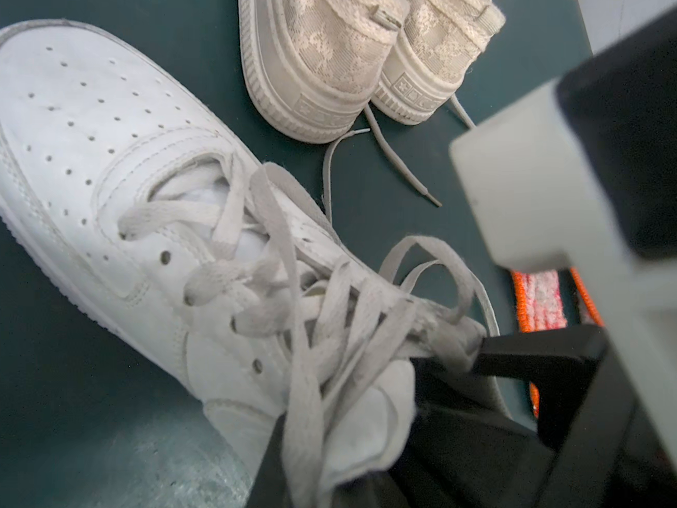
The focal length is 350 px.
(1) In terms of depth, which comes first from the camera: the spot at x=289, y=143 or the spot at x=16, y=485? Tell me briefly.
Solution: That's the spot at x=16, y=485.
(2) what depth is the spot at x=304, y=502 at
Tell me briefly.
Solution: 69 mm or so.
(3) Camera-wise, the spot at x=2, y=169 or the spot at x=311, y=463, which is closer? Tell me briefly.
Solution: The spot at x=311, y=463 is in front.
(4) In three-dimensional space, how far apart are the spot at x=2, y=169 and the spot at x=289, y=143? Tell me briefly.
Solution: 138 mm
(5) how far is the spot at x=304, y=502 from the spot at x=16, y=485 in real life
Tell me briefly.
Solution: Around 126 mm.
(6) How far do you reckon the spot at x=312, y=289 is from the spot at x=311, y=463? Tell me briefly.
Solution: Roughly 41 mm in a straight line.
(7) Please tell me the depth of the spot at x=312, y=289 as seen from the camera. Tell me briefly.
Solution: The camera is 98 mm from the spot at x=312, y=289.
